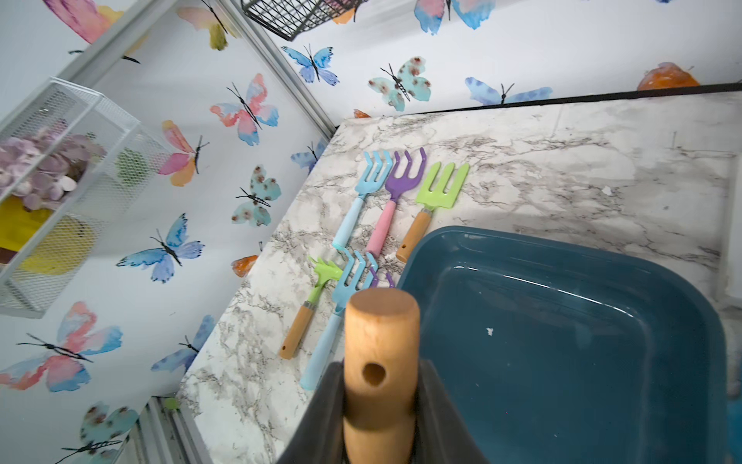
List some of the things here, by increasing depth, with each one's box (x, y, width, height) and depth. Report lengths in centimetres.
dark teal plastic tray: [398, 227, 328, 237], 26.5 cm
light blue garden fork: [300, 247, 78, 144], 43.3 cm
green garden fork: [396, 162, 74, 101], 43.5 cm
purple garden fork: [366, 147, 61, 111], 48.7 cm
light blue garden fork: [332, 150, 61, 99], 52.8 cm

